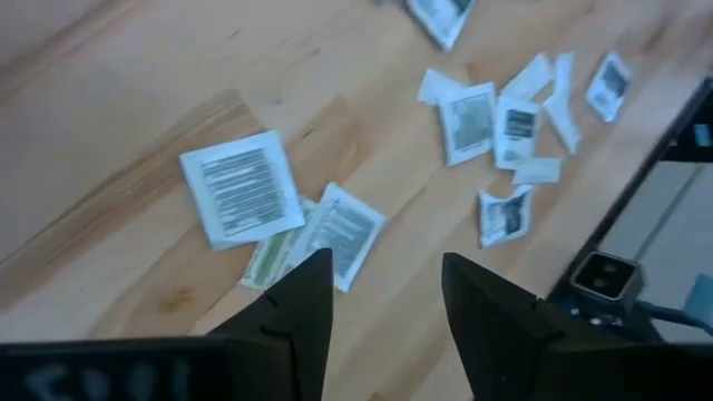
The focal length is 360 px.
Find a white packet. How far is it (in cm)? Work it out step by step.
Pixel: (466, 106)
Opposite edges: (465, 88), (475, 156)
Span in the image = √((475 − 465)² + (156 − 88)²) = 69 px
Real span ≈ 5.1 cm
Depth = focal length × real span ÷ span in the image = 360 × 5.1 ÷ 69 = 26.6 cm
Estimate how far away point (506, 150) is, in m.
0.288
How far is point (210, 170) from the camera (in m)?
0.190
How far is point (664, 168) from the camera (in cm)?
42.5
